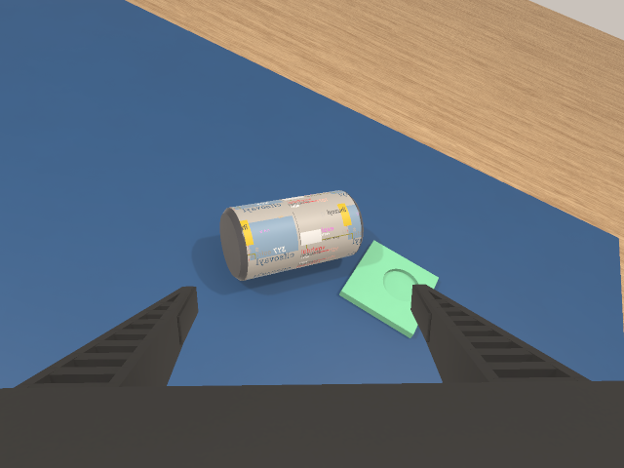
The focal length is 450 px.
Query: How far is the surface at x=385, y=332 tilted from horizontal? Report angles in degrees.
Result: 0 degrees
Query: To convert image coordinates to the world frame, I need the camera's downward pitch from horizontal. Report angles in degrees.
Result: 48 degrees
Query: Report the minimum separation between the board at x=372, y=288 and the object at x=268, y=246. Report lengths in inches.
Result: 0.5 inches
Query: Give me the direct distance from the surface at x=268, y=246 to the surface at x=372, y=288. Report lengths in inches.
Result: 4.7 inches
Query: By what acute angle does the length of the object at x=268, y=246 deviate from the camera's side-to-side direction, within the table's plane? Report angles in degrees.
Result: 24 degrees
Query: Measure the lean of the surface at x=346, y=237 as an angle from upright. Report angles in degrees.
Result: 30 degrees
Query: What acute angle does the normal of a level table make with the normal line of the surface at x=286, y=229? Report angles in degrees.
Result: 29 degrees
